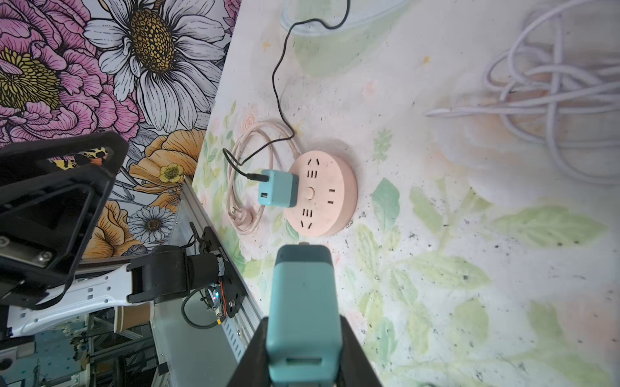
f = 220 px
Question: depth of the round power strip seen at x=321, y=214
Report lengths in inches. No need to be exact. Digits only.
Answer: 10

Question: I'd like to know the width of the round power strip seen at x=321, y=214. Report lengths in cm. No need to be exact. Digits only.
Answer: 8

